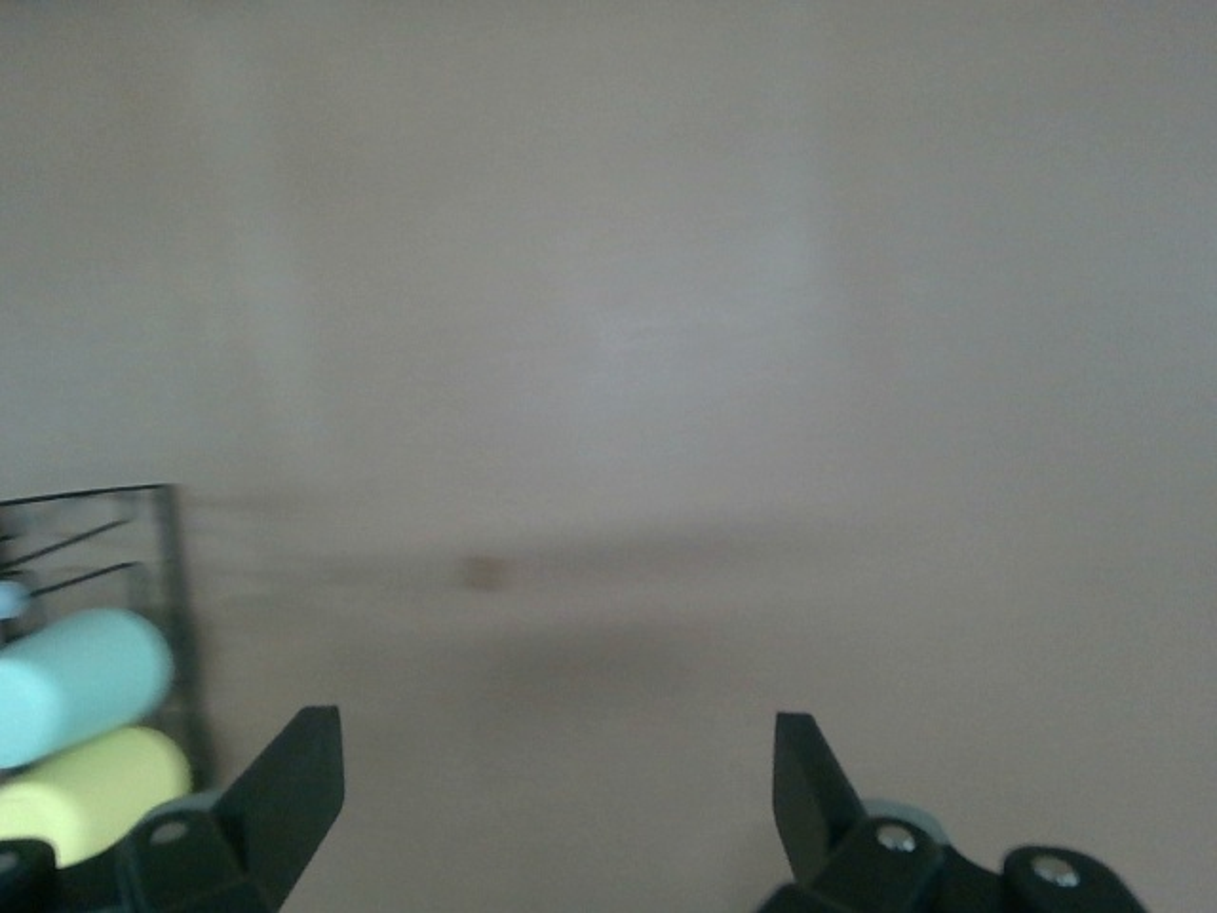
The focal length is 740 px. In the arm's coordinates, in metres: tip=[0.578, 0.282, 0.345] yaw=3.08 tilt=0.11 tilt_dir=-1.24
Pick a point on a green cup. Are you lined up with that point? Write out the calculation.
Green cup: at (77, 681)
Where the gripper would land: (613, 536)
Error right in the picture ≈ -0.284 m
Error up in the picture ≈ -0.060 m
Picture right, in the arm's axes = (cos(yaw), sin(yaw)) = (cos(3.08), sin(3.08)) = (-0.998, 0.062)
Picture up, in the arm's axes = (-sin(yaw), cos(yaw)) = (-0.062, -0.998)
Move = error right × picture right + error up × picture up = -0.284 × (-0.998, 0.062) + (-0.060) × (-0.062, -0.998) = (0.287, 0.042) m
Goal = tip + move = (0.578, 0.282) + (0.287, 0.042) = (0.865, 0.324) m
Length of the move = √(0.287² + 0.042²) = 0.290 m
Lined up (within 0.02 m)? 0.290 ≥ 0.02, so no
